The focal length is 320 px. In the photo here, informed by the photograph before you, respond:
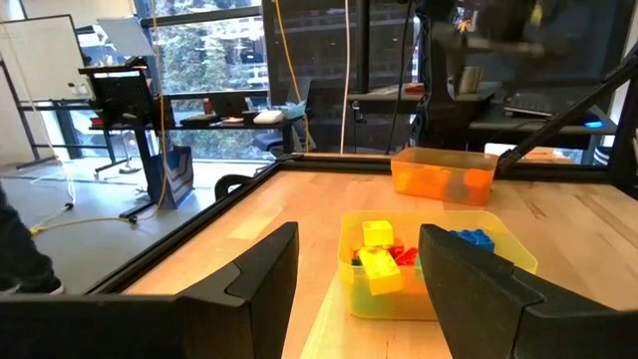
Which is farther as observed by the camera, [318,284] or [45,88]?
[45,88]

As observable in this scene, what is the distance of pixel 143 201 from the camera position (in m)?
3.00

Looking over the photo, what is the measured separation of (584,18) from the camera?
200.3cm

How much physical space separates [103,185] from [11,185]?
1.15m

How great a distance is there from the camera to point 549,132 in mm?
633

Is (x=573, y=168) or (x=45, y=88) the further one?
(x=45, y=88)

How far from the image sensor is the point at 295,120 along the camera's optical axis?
240.0 centimetres

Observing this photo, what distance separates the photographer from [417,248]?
15.41 inches

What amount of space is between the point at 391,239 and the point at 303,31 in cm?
297.9

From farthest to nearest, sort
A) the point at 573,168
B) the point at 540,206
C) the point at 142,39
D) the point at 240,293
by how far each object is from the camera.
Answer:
1. the point at 142,39
2. the point at 573,168
3. the point at 540,206
4. the point at 240,293

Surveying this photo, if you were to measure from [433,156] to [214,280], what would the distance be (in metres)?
0.69

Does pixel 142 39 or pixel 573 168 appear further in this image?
pixel 142 39

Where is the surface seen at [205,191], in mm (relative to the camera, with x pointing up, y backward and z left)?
(-92, -3236, 1164)

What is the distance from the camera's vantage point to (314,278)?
397 mm

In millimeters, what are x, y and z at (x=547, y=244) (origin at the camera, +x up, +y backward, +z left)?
(-85, -439, -310)

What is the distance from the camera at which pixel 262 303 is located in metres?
0.07

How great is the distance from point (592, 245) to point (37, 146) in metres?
5.07

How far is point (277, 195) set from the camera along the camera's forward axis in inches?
26.07

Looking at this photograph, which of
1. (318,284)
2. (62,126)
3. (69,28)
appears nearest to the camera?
(318,284)

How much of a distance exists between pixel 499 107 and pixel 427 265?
1.10 meters

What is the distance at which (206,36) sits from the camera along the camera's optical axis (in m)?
3.21

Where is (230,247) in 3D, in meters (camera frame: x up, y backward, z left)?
(-0.096, -0.475, 0.134)

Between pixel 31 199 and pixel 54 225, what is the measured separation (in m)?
0.92
